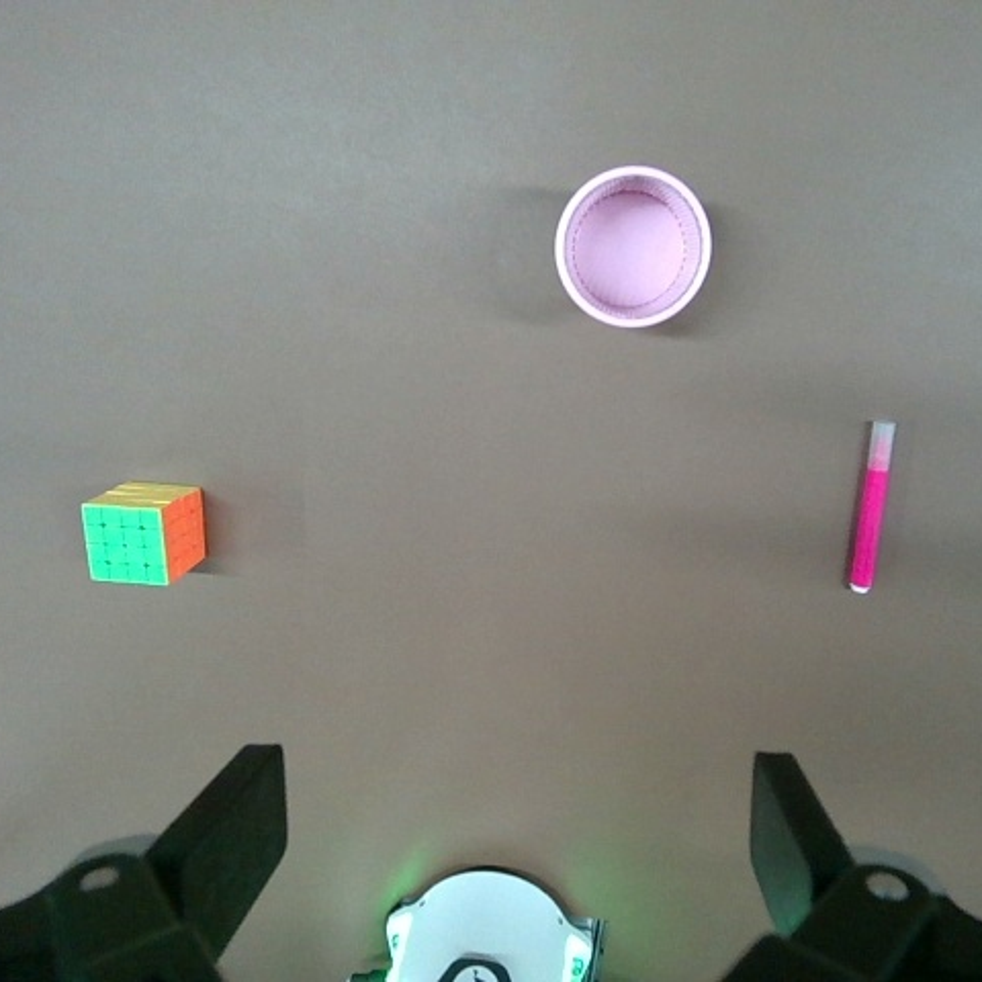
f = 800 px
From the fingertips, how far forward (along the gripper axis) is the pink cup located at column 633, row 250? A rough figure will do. 16 inches.
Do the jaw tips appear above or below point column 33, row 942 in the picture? Above.
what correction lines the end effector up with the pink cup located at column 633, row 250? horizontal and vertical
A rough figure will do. 2 inches right, then 8 inches up.
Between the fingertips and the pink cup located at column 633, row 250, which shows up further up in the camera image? The pink cup located at column 633, row 250.
